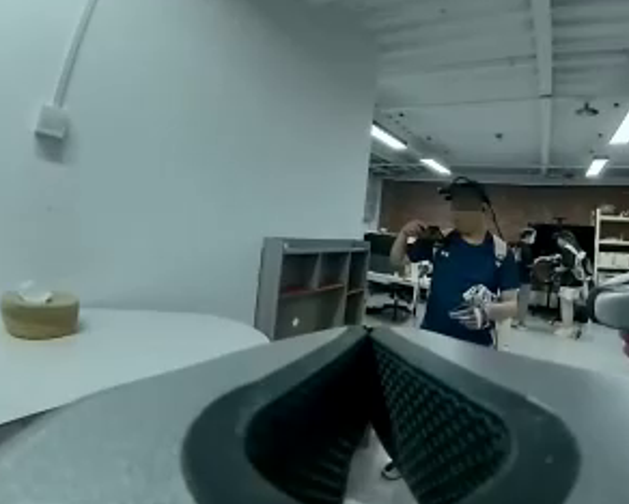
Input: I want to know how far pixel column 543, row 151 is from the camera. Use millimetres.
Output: about 3486 millimetres
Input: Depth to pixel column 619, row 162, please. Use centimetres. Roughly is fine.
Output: about 350 centimetres
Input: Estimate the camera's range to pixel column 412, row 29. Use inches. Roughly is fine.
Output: about 72 inches
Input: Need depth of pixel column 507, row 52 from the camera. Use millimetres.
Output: about 1826 millimetres
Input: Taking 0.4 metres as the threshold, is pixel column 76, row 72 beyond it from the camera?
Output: yes
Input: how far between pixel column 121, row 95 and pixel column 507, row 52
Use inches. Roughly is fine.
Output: about 97 inches
